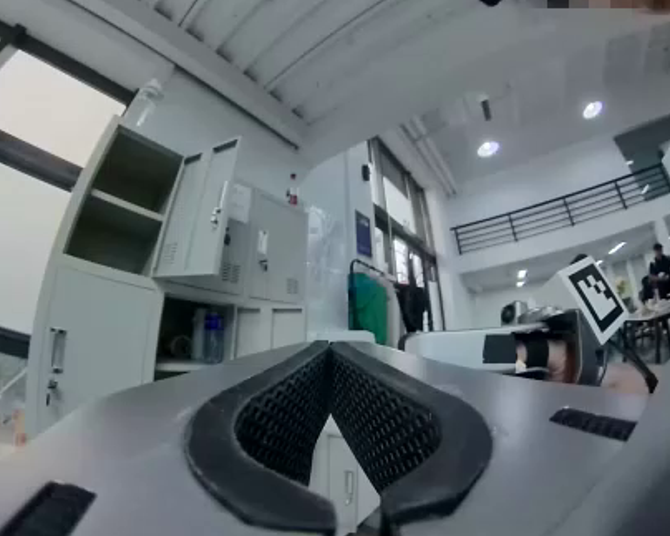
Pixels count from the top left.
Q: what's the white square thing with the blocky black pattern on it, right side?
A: A fiducial marker tag
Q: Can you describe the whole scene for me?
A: A black gripper with textured fingers fills the lower middle of the view, with grey metal lockers on the left, some of them open. On the right is another device carrying a black-and-white square marker, with a hand near it. Behind that is a bright indoor space with tall windows, ceiling lights and an upper level with a dark railing.
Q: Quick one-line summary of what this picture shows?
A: A wide-angle wrist or hand-held camera view past a black textured gripper toward grey metal lockers in a bright, high-ceilinged room.
Q: Range to the point at 393,360 in meters?
A: 0.10
Q: Work out how far the point at 504,143 is from the camera's viewpoint. (in meters)
A: 4.45
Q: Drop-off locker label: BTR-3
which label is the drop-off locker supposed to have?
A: BTR-3
